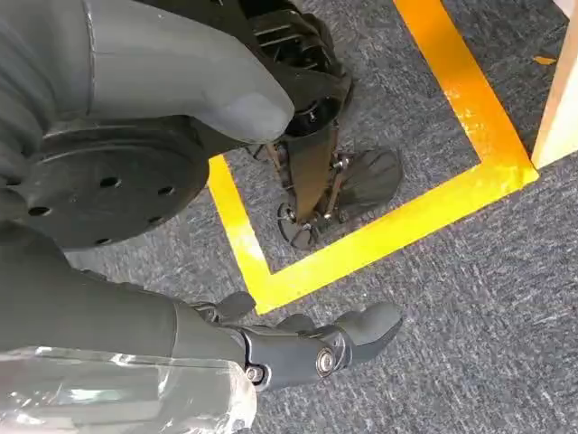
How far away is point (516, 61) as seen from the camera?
56.8 centimetres

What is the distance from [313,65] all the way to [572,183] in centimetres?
45.2

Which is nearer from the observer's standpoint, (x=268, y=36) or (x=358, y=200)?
(x=268, y=36)

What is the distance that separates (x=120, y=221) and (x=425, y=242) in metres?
0.499

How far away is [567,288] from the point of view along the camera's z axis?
20.31 inches

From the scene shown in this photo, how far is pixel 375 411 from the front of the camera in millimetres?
618

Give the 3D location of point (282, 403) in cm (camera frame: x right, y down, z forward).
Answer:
(-1.2, 33.5, 69.7)

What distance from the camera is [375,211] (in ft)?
2.114

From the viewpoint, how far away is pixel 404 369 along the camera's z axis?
0.603m

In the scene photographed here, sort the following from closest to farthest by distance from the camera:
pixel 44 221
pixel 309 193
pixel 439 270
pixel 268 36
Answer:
pixel 44 221, pixel 268 36, pixel 309 193, pixel 439 270

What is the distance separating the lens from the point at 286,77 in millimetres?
246

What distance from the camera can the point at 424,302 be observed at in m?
0.598

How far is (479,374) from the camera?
1.818ft

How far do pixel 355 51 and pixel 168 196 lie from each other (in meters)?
0.583

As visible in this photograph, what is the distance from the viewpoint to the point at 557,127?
0.380 metres

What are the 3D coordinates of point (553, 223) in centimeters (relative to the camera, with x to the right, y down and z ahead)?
(36.6, 0.9, 53.1)

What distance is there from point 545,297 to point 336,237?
31.8 centimetres

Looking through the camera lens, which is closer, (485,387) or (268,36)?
(268,36)

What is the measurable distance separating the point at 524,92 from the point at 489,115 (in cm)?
5.4

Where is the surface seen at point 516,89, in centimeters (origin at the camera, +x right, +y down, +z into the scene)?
(33.4, -18.8, 56.5)

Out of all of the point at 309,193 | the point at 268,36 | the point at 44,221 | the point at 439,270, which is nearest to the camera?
the point at 44,221

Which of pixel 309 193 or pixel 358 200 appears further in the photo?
pixel 358 200

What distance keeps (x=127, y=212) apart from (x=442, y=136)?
53.1 cm
